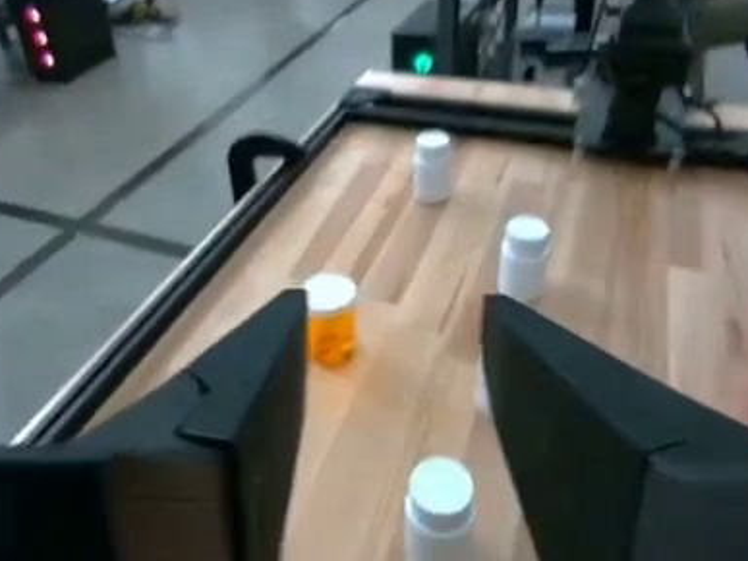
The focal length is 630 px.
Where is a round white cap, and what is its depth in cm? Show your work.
Position in the image: (443, 486)
Edges: (408, 491), (472, 498)
Size in pixels = √((472 − 408)² + (498 − 491)²) = 64 px
True size ≈ 3.4 cm
Distance = focal length × true size ÷ size in pixels = 630 × 3.4 ÷ 64 = 33.5 cm
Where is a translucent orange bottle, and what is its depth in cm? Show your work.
Position in the image: (331, 289)
Edges: (330, 273), (330, 366)
Size in pixels = 366 − 273 = 93 px
True size ≈ 7.8 cm
Distance = focal length × true size ÷ size in pixels = 630 × 7.8 ÷ 93 = 52.8 cm
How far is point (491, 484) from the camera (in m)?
0.417
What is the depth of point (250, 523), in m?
0.067
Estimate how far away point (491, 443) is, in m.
0.442
